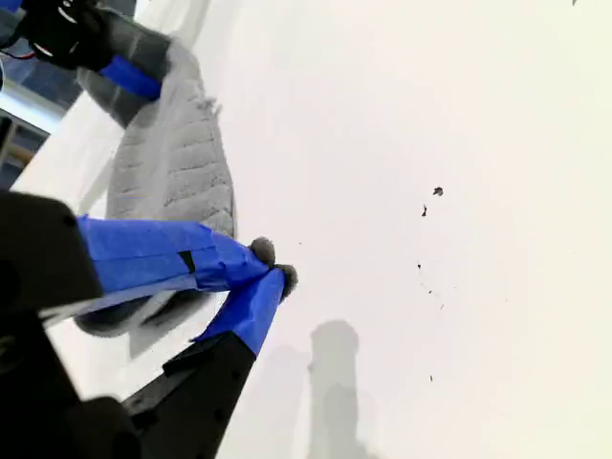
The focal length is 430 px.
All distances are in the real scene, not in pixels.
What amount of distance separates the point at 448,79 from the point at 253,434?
0.16 meters

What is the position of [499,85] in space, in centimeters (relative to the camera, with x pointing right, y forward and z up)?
(6.7, 15.2, 5.0)

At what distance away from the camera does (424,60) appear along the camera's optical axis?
182 mm

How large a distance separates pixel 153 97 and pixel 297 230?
0.768ft

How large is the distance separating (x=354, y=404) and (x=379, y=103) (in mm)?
124

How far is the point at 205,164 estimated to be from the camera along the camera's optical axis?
261mm

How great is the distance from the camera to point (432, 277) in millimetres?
143

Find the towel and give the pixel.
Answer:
(177, 163)

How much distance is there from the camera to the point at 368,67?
204 millimetres

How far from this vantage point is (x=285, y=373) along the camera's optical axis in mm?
169

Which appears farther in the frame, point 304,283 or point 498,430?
point 304,283

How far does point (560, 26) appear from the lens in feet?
0.47

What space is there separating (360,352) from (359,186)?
0.07 metres

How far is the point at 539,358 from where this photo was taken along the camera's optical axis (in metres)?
0.11

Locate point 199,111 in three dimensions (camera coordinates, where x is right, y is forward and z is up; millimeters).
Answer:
(-75, 295, 80)

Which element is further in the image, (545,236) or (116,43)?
(116,43)

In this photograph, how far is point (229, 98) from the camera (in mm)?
286
